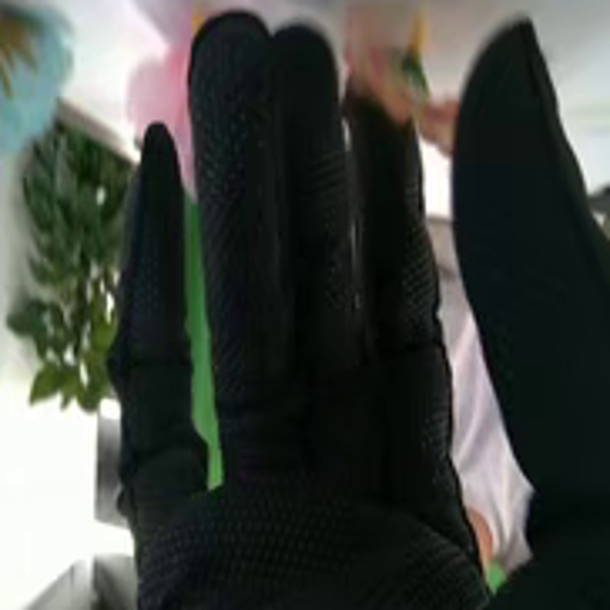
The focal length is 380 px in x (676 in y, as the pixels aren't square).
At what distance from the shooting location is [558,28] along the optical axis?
9.9 cm

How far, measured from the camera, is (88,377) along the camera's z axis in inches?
84.46

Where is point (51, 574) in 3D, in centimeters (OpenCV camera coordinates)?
(-163.2, 97.8, 240.0)

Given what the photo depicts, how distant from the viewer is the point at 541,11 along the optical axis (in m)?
0.095

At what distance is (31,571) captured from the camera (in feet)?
7.460

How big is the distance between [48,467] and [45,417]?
0.627 feet

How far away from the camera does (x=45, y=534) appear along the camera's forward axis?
7.645ft

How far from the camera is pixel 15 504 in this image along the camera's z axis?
84.13 inches

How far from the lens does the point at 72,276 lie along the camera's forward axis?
2.071 metres

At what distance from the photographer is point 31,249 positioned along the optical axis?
2.077 metres

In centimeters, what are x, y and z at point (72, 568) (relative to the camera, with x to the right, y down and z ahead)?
(-158.4, 100.6, 253.4)

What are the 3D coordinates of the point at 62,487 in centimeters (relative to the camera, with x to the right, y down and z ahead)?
(-156.2, 66.0, 239.8)

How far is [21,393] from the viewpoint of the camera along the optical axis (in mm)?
2104
